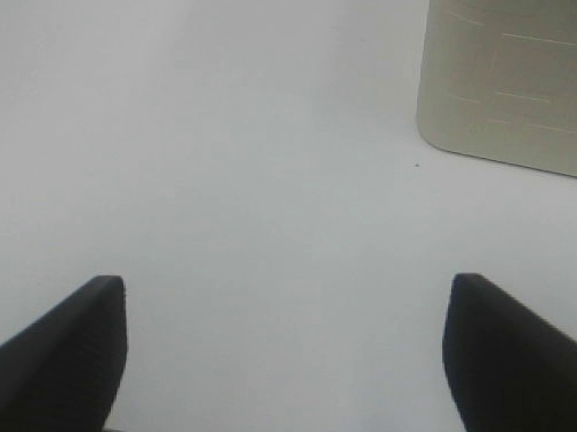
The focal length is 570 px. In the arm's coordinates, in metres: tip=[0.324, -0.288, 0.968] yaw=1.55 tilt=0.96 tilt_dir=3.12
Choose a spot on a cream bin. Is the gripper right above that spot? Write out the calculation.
Cream bin: pixel (542, 49)
Where the gripper would land: below the picture
Error right in the picture ≈ 0.164 m
Error up in the picture ≈ 0.218 m
Picture right, in the arm's axes = (cos(yaw), sin(yaw)) = (cos(1.55), sin(1.55)) = (0.021, 1.000)
Picture up, in the arm's axes = (-sin(yaw), cos(yaw)) = (-1.000, 0.021)
Move = error right × picture right + error up × picture up = 0.164 × (0.021, 1.000) + 0.218 × (-1.000, 0.021) = (-0.215, 0.169) m
Target = tip + move = (0.324, -0.288) + (-0.215, 0.169) = (0.109, -0.119) m
Distance to move = √((-0.215)² + 0.169²) = 0.273 m
Lined up (within 0.02 m)? 0.273 ≥ 0.02, so no
